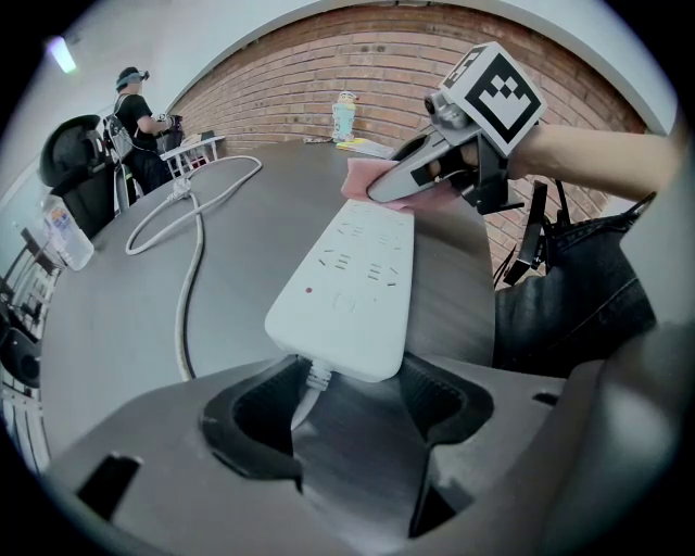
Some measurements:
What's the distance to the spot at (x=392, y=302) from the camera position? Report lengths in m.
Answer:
0.107 m
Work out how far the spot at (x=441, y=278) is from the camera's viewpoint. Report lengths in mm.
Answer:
164 mm
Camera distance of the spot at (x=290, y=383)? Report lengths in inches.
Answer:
2.8 in
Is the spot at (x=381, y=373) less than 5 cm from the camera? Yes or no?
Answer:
no
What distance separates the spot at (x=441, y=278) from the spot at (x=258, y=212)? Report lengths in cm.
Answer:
25.0 cm
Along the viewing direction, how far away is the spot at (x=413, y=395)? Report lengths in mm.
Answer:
71 mm
